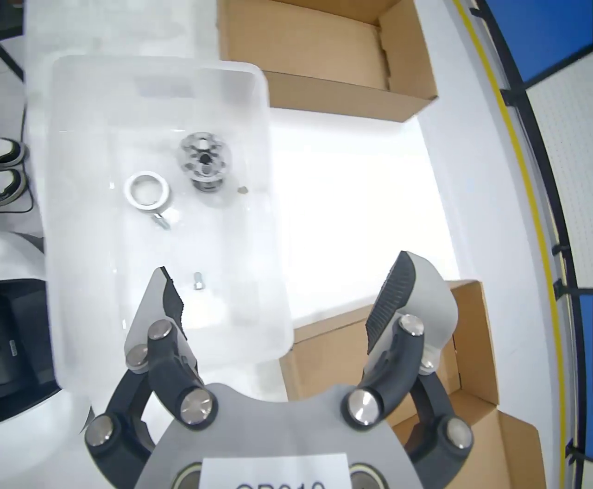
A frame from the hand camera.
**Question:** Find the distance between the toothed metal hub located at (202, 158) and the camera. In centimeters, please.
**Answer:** Close to 23.9 centimeters.

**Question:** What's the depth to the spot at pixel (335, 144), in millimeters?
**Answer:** I'd say 353 millimeters.

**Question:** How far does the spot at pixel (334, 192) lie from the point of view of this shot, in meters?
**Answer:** 0.344 meters, roughly.

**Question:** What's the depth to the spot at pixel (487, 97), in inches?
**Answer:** Looks like 51.3 inches.

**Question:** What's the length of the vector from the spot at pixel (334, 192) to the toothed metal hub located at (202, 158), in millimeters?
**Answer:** Just about 194 millimeters.

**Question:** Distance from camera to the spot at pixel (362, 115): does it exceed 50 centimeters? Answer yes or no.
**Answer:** No

